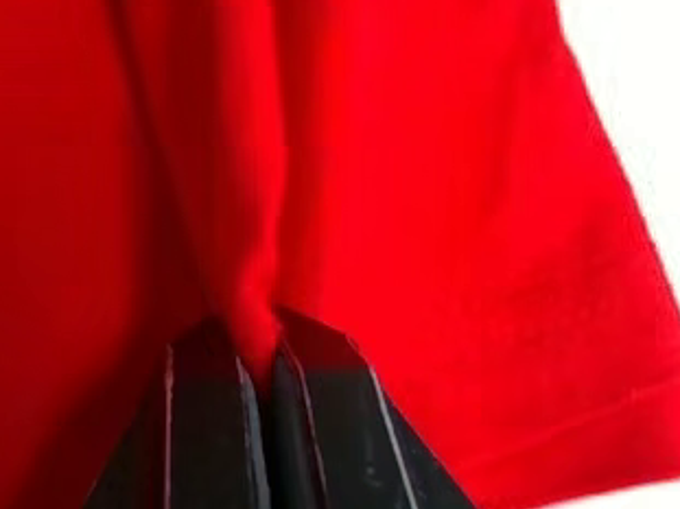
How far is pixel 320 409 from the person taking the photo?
70 millimetres

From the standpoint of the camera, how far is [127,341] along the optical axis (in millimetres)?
93

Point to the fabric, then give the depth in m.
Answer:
(256, 300), 0.089 m

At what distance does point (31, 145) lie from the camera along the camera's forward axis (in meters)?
0.096

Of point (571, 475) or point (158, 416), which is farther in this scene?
point (571, 475)

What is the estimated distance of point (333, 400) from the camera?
0.232 ft

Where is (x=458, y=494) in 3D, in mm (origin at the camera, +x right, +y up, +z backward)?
(9, -18, -67)

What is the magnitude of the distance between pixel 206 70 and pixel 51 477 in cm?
4.9

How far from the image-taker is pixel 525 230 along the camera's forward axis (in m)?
0.109

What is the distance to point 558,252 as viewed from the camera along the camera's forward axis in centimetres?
10.9

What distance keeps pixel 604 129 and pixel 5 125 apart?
0.077 meters

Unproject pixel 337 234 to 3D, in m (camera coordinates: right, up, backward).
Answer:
(-0.001, 0.002, -0.100)

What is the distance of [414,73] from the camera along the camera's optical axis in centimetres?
11.2

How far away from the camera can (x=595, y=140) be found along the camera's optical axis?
0.383 feet

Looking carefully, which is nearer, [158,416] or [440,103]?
[158,416]

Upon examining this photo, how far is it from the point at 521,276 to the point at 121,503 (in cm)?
6.0

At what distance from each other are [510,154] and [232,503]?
6.5 cm
